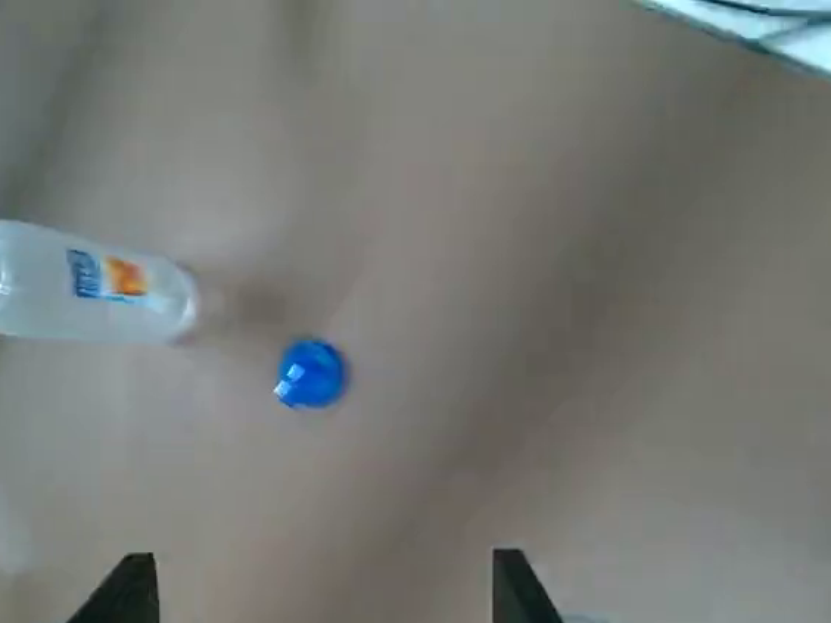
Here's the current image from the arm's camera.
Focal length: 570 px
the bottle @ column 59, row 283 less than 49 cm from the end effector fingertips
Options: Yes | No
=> Yes
